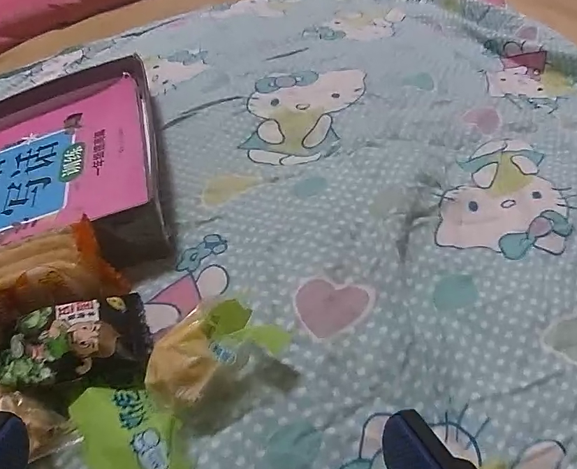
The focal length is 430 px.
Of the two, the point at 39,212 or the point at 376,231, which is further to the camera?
the point at 39,212

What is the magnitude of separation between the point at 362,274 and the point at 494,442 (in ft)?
0.31

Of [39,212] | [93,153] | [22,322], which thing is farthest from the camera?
[93,153]

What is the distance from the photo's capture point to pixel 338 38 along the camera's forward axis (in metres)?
0.39

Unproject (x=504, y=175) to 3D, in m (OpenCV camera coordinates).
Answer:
(0.137, -0.040, 0.245)

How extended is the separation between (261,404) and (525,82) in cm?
35.6

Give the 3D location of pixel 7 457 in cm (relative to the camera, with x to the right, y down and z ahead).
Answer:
(-6.7, 5.4, 7.7)

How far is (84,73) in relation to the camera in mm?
344

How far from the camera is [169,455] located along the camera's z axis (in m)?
0.13

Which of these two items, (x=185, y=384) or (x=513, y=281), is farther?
(x=513, y=281)

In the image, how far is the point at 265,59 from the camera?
359mm

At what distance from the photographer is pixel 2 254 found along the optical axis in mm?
176

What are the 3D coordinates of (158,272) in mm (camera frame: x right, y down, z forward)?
(-67, 19, 216)

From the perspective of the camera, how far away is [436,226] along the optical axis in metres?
0.22

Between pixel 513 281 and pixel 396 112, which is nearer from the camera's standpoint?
pixel 513 281

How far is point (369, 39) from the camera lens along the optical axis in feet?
1.26

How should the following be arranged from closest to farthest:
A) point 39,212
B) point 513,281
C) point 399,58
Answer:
1. point 513,281
2. point 39,212
3. point 399,58

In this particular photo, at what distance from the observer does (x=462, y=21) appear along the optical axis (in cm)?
40.5

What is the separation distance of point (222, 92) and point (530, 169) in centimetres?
23.4

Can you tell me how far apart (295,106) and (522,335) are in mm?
218

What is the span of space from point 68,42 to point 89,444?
545 mm

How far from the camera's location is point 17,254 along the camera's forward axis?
6.96 inches
